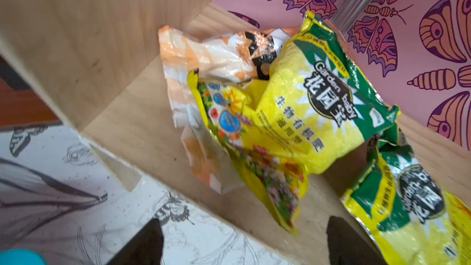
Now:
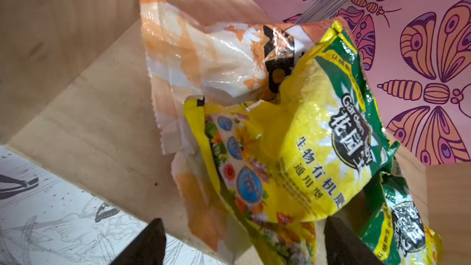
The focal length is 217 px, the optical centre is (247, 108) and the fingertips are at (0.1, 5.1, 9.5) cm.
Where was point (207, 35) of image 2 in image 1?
[202, 44]
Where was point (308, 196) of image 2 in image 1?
[287, 141]
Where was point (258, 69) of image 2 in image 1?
[245, 64]
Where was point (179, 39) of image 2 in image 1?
[185, 51]
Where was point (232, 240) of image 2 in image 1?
[222, 176]
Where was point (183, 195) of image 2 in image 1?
[189, 151]
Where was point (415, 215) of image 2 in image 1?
[425, 179]
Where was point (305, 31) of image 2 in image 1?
[284, 32]
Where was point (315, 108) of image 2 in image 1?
[289, 73]
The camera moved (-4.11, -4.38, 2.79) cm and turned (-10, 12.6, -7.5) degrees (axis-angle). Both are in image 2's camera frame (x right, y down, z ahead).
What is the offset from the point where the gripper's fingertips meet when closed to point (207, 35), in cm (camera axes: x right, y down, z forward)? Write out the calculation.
In image 1: (202, 44)
Lens distortion: small
With the camera's turn undone = (202, 44) rotated by (10, -12.6, 7.5) degrees = (156, -16)
Parallax in x = 156 − 207 = -51 px
Pixels from centre = 156 − 247 = -91 px
Depth = (focal length × move right − pixels from centre × move ahead) / parallax = (217 × (-4.11) − (-91) × 2.79) / (-51) = (-891.87 − (-253.89)) / (-51) = -637.98 / (-51) = 12.5 cm
Right of the camera ≈ -2.3 cm
Down from the camera ≈ -3.9 cm
Offset = (right, down, depth) − fingertips = (-2.3, -3.9, 12.5) − (0.1, 5.1, 9.5) = (-2.4, -9.0, 3.0) cm
Between the fingers? no
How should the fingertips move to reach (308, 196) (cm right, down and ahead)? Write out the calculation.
In image 1: (287, 141)
Lens distortion: small
With the camera's turn undone = (287, 141) rotated by (10, -12.6, 7.5) degrees = (237, 104)
Parallax in y = 104 − 196 = -92 px
Pixels from centre = 104 − 108 = -4 px
Depth = (focal length × move down − pixels from centre × move ahead) / parallax = (217 × (-4.38) − (-4) × 2.79) / (-92) = (-950.46 − (-11.16)) / (-92) = -939.3 / (-92) = 10.2 cm
Right of the camera ≈ 2.9 cm
Down from the camera ≈ 3.9 cm
Offset = (right, down, depth) − fingertips = (2.9, 3.9, 10.2) − (0.1, 5.1, 9.5) = (2.8, -1.2, 0.7) cm
Between the fingers? maybe
